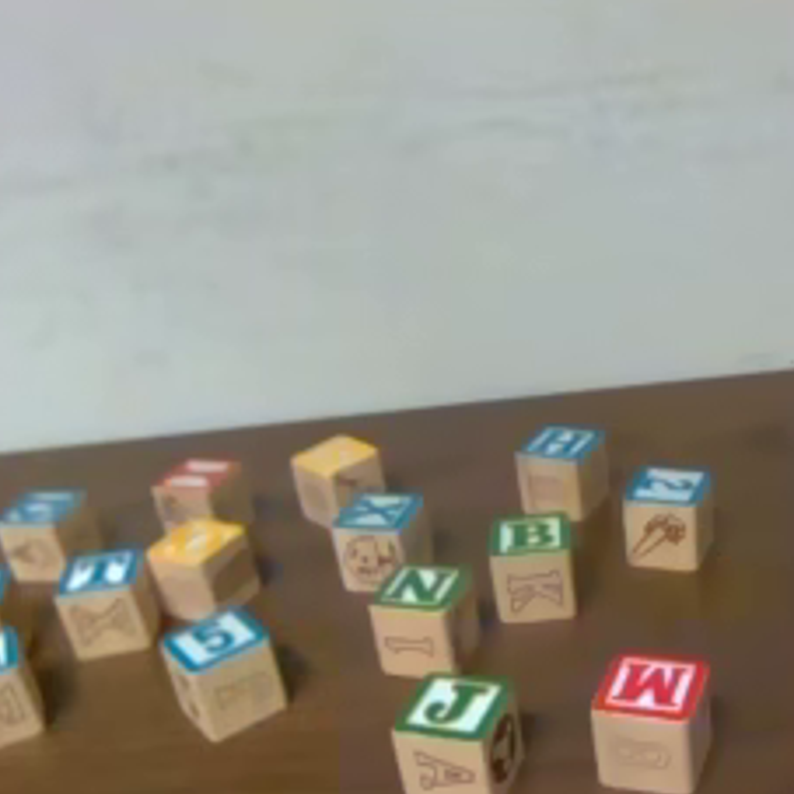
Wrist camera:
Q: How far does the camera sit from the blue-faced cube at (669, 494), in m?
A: About 0.440 meters from the camera.
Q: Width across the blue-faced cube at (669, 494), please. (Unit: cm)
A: Probably around 3.4 centimeters.
